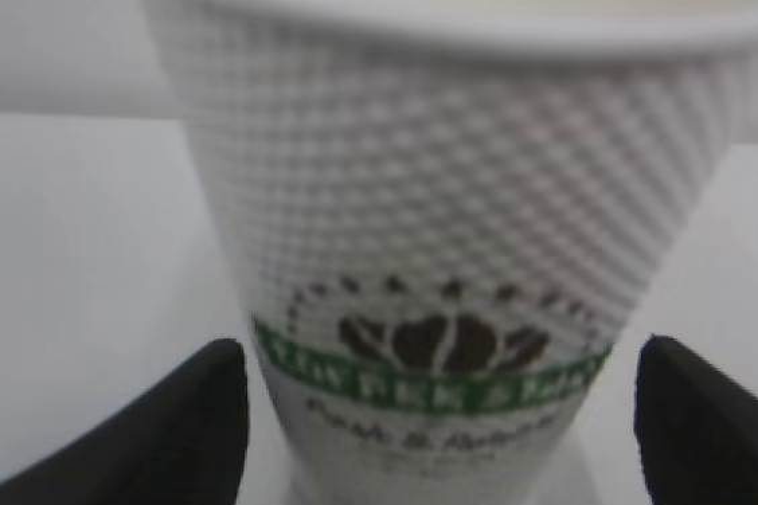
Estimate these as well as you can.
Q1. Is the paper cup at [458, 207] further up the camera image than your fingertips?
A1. yes

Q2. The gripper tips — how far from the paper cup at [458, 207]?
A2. 64 mm

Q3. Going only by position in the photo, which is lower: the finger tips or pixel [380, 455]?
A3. pixel [380, 455]

